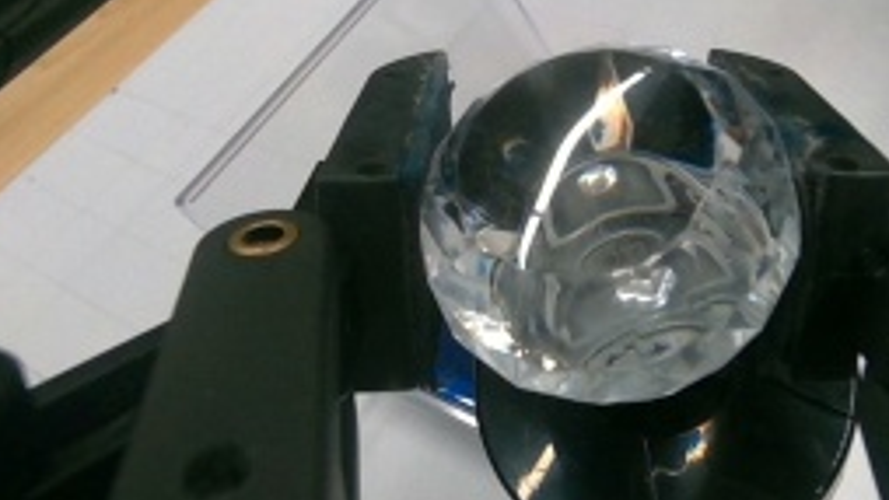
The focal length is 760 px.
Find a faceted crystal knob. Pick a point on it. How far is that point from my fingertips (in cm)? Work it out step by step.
Where the fingertips would meet: at (573, 132), depth: about 10.8 cm
Faceted crystal knob: at (614, 225), depth: about 8.4 cm
Ahead = object depth - fingertip depth = 8.4 - 10.8 = -2.4 cm
Right of the fingertips: about 0.3 cm
Down from the fingertips: about 1.1 cm
Straight-line distance = sqrt(ahead^2 + right^2 + down^2) = sqrt((-2.4)^2 + 0.3^2 + 1.1^2) = 2.7 cm
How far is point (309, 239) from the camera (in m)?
0.077
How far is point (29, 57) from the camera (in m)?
1.510
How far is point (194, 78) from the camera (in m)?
0.373
